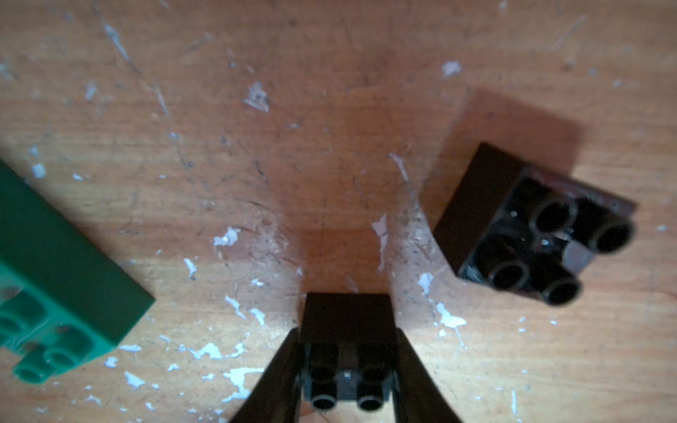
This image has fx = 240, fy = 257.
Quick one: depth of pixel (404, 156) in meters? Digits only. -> 0.069
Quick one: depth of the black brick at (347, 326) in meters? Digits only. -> 0.081
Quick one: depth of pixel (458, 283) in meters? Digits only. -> 0.089
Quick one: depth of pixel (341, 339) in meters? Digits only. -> 0.078
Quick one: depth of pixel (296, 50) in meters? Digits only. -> 0.058
